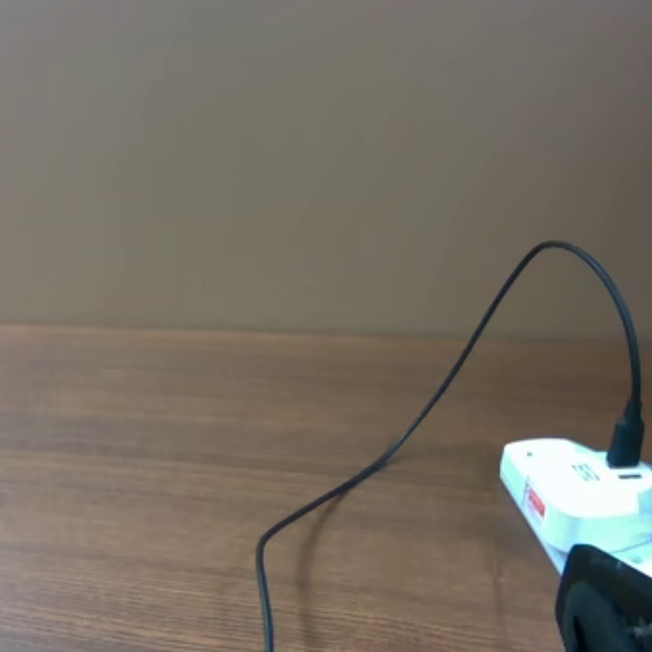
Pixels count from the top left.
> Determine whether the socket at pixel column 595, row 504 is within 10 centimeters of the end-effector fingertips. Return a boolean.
False
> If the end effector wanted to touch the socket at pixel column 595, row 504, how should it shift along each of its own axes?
16.3 centimeters right, 12.6 centimeters down, 17.3 centimeters forward
